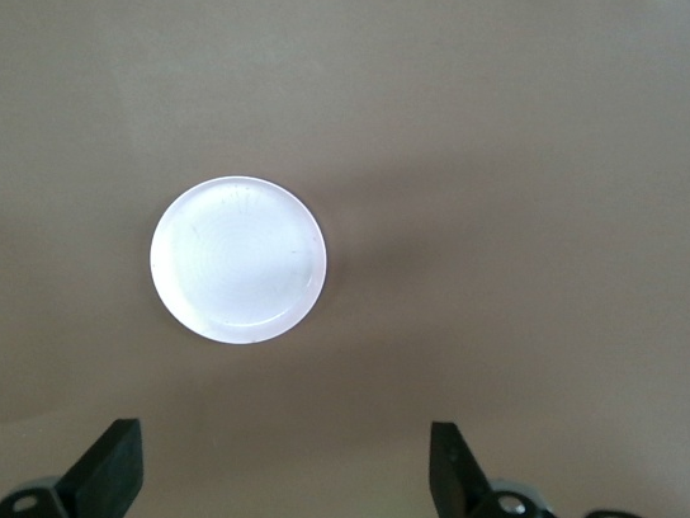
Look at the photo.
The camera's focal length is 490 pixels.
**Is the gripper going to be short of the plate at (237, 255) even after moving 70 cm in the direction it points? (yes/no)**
no

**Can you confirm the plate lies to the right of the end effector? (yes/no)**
no

